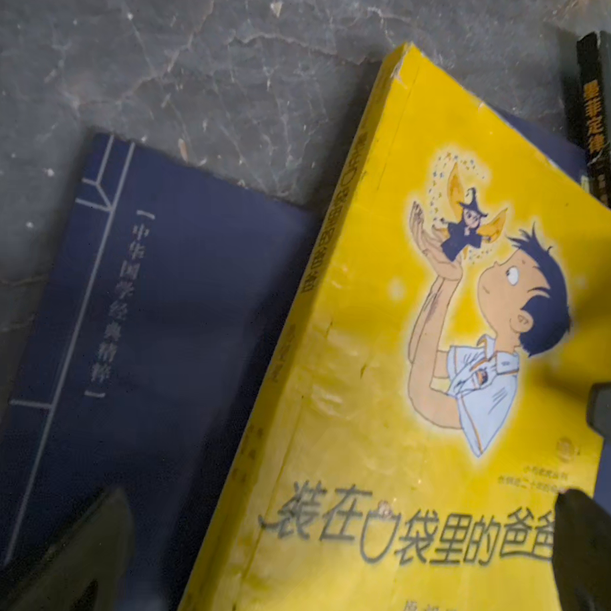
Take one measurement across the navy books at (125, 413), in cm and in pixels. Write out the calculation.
Physical size ~ 6.0 cm
Edges: (15, 378), (236, 449)
Apparent size = sqrt((236 - 15)**2 + (449 - 378)**2) = 232 px
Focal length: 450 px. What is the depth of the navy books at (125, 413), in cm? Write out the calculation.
Distance from the camera = focal length * physical size / apparent size = 450 * 6.0 / 232 = 11.6 cm
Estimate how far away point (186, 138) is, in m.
0.146
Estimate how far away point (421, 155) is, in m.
0.168
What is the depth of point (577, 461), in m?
0.186
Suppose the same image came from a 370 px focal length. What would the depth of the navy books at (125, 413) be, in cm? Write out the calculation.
Distance from the camera = focal length * physical size / apparent size = 370 * 6.0 / 232 = 9.6 cm
